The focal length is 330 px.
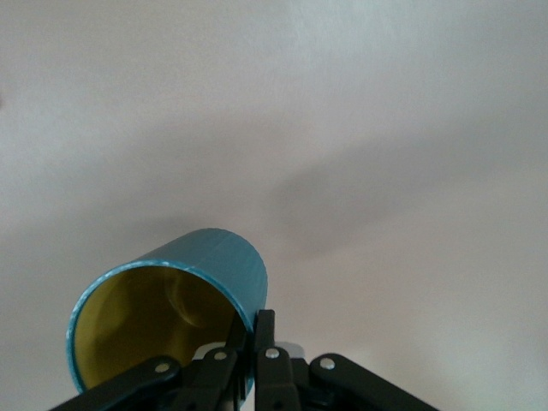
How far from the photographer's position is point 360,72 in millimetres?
290

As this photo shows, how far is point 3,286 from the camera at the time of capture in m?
0.348

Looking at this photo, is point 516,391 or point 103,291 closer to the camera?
point 103,291

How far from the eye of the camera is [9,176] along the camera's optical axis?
0.308 meters

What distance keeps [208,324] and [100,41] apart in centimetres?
24.4

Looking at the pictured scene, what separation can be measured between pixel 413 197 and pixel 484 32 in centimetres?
15.5

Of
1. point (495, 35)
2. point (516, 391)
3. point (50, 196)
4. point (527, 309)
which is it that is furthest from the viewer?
point (516, 391)

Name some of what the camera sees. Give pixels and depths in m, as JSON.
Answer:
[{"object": "cup", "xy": [172, 312], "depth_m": 0.208}]

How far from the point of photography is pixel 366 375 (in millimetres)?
103

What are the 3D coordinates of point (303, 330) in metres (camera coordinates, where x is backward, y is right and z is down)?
(-0.386, 0.032, 0.145)

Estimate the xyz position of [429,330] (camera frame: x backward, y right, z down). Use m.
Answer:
(-0.395, 0.184, 0.149)

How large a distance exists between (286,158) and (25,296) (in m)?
0.317

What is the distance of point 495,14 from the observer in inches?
10.96

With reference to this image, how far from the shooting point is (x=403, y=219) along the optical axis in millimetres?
342

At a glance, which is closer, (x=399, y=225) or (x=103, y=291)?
(x=103, y=291)

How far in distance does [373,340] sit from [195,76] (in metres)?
0.348

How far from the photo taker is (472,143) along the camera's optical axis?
0.316m

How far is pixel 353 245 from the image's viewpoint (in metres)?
0.350
